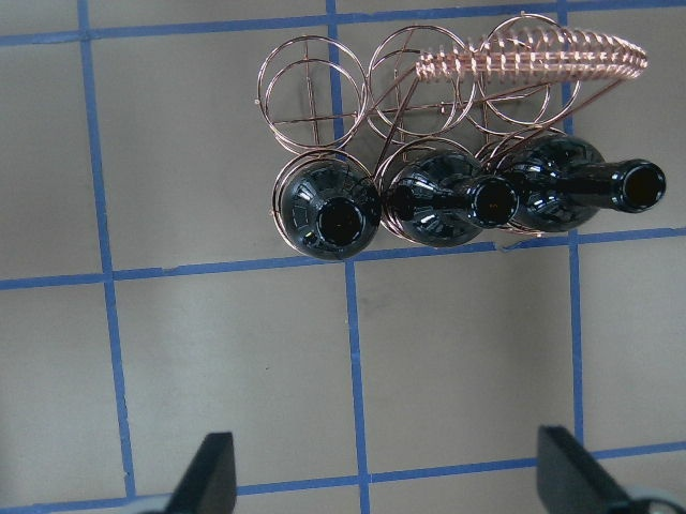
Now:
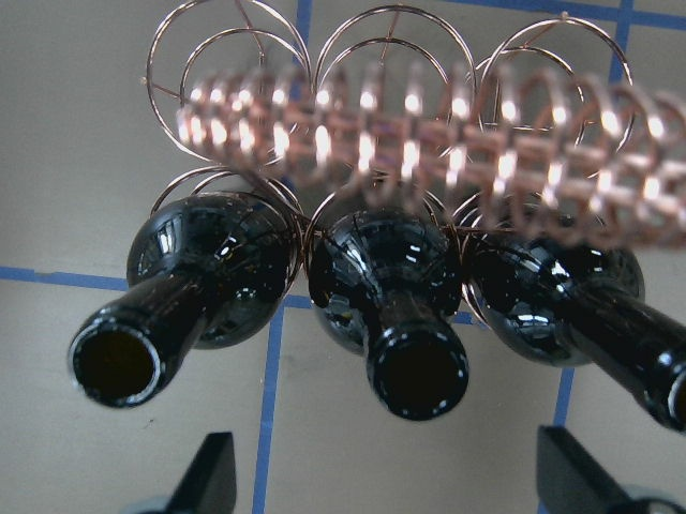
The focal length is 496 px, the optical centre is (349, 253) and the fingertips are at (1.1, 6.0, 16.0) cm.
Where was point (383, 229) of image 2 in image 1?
[436, 162]
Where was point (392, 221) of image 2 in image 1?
[440, 155]
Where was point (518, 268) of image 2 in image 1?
[526, 173]
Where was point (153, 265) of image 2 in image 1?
[306, 209]
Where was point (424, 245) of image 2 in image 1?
[467, 166]
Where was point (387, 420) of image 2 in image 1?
[446, 334]
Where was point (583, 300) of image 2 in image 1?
[570, 175]
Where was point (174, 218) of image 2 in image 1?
[303, 183]
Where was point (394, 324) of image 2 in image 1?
[470, 186]
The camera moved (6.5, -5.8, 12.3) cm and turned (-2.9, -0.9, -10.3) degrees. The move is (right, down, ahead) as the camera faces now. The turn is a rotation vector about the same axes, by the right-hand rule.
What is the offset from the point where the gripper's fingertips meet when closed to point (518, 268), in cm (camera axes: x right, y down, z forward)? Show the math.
In image 1: (526, 173)
Lens distortion: small
Corrected for the turn = (526, 173) rotated by (2.9, 0.9, 10.3) degrees = (550, 181)
Parallax in y = 181 - 268 = -87 px
Pixels from centre = 181 - 253 = -72 px
Depth = (focal length * move down - pixels from centre * move ahead) / parallax = (496 * (-5.8) - (-72) * 12.3) / (-87) = (-2876.8 - (-885.6)) / (-87) = -1991.2 / (-87) = 22.9 cm
Right of the camera = (x - centre x) * depth / focal length = (518 - 349) * 22.9 / 496 = 7.8 cm
Down from the camera = (y - centre y) * depth / focal length = (268 - 253) * 22.9 / 496 = 0.7 cm
Offset = (right, down, depth) - fingertips = (7.8, 0.7, 22.9) - (1.1, 6.0, 16.0) = (6.7, -5.3, 6.9) cm
Would closing now pinch that exact spot? no
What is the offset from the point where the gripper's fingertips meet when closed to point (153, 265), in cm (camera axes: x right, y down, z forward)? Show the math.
In image 1: (306, 209)
Lens distortion: small
Corrected for the turn = (306, 209) rotated by (2.9, 0.9, 10.3) degrees = (324, 177)
Parallax in x = 324 - 153 = 171 px
Pixels from centre = 324 - 349 = -25 px
Depth = (focal length * move right - pixels from centre * move ahead) / parallax = (496 * 6.5 - (-25) * 12.3) / 171 = (3224 - (-307.5)) / 171 = 3531.5 / 171 = 20.7 cm
Right of the camera = (x - centre x) * depth / focal length = (153 - 349) * 20.7 / 496 = -8.2 cm
Down from the camera = (y - centre y) * depth / focal length = (265 - 253) * 20.7 / 496 = 0.5 cm
Offset = (right, down, depth) - fingertips = (-8.2, 0.5, 20.7) - (1.1, 6.0, 16.0) = (-9.3, -5.5, 4.7) cm
Would closing now pinch that exact spot? no
